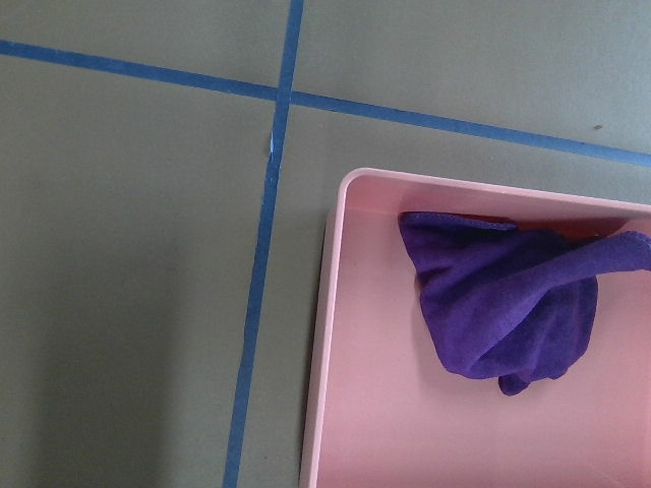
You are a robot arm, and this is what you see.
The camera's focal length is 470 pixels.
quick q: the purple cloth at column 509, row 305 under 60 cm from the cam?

yes

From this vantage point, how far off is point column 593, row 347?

approx. 37.4 cm

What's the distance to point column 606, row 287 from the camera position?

approx. 37.8 cm

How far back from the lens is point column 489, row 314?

approx. 32.5 cm

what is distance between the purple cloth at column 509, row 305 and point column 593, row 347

approx. 11.2 cm

